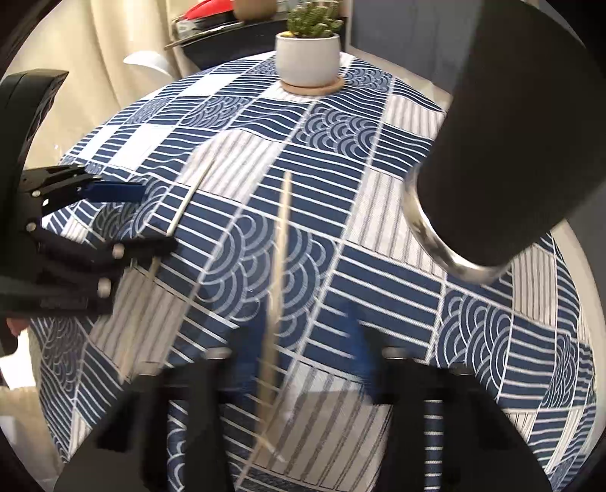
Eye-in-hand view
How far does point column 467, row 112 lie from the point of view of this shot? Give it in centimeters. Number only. 7.7
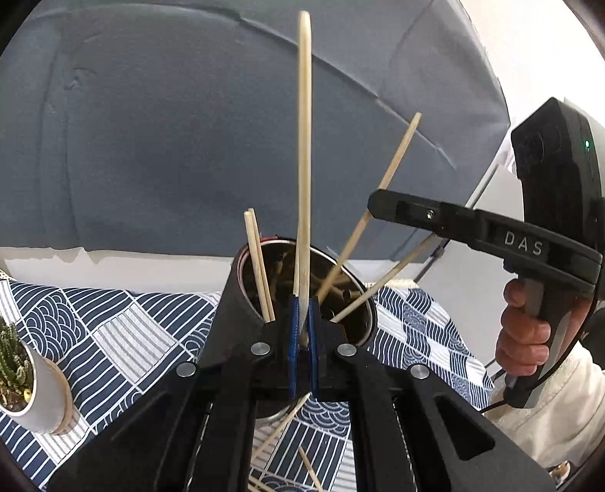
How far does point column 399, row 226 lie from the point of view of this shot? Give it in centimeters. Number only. 53.1
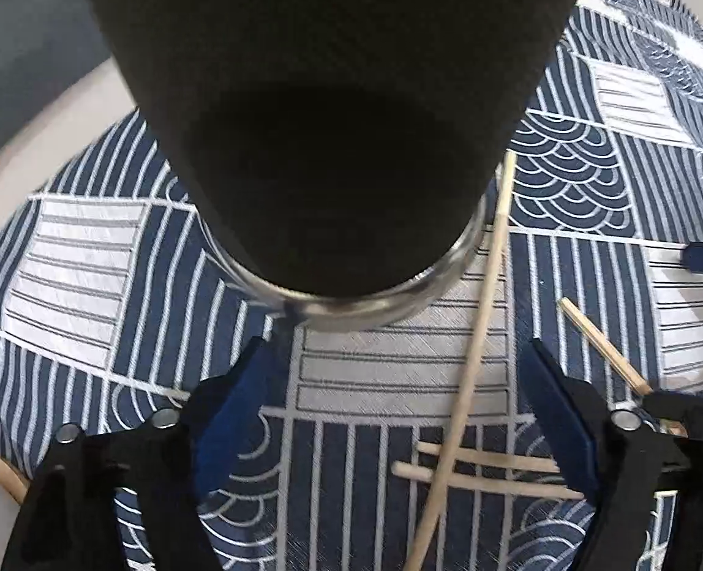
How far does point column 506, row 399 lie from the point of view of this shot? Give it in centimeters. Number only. 12.0
